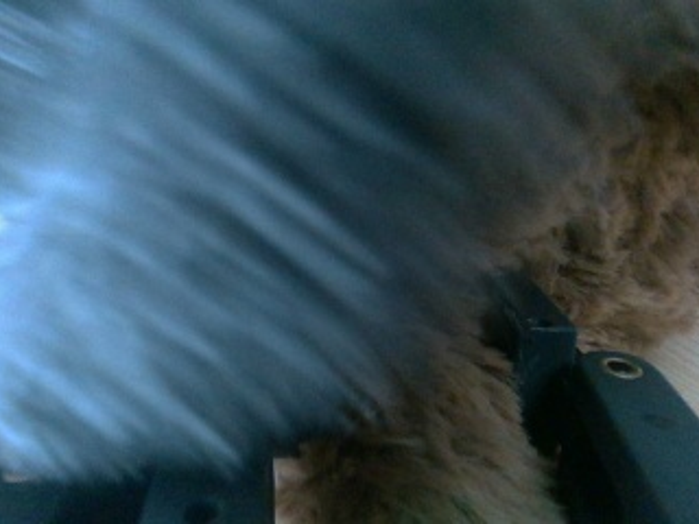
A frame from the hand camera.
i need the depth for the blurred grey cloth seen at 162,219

5.7 cm.

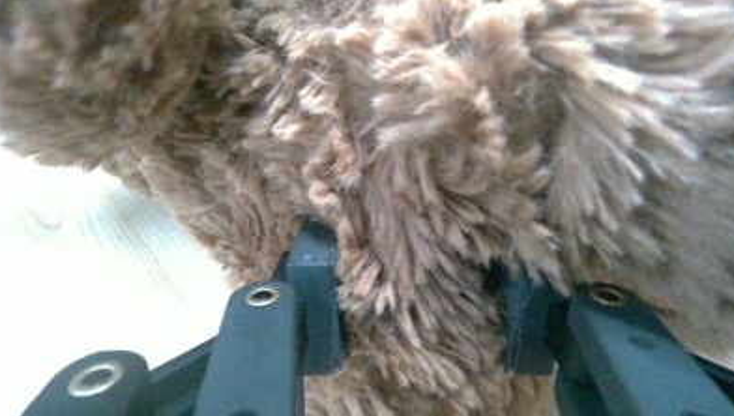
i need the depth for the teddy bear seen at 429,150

7.4 cm.

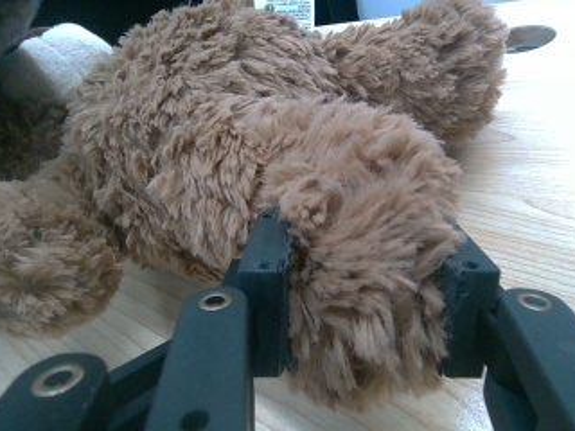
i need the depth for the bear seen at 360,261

7.9 cm.

